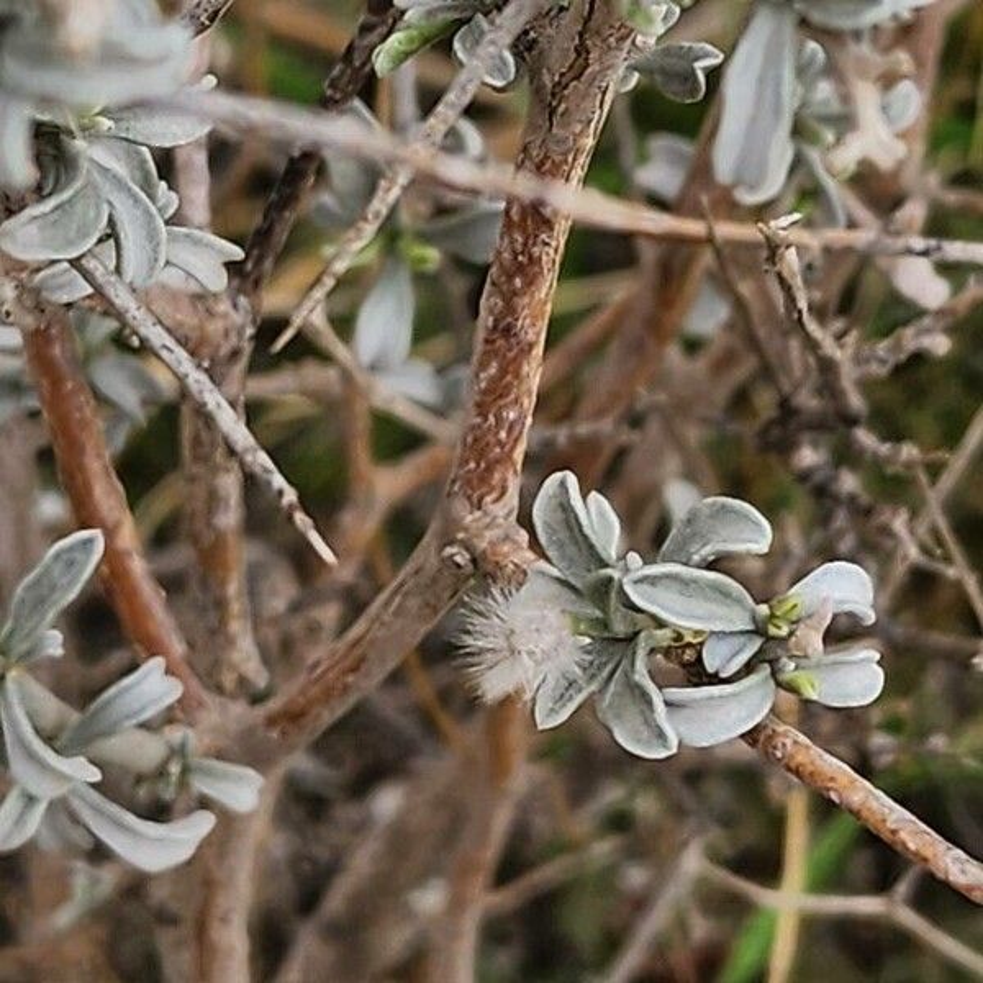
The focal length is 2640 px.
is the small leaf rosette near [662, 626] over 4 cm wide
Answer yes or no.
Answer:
no
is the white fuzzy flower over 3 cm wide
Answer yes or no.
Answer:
no
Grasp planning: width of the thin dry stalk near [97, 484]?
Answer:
0.6 cm
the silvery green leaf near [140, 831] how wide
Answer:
0.5 cm
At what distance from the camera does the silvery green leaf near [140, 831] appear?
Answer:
27.6 cm
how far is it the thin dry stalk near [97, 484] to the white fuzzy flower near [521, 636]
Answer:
5.9 cm
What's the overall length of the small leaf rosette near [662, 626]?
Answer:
3.8 cm
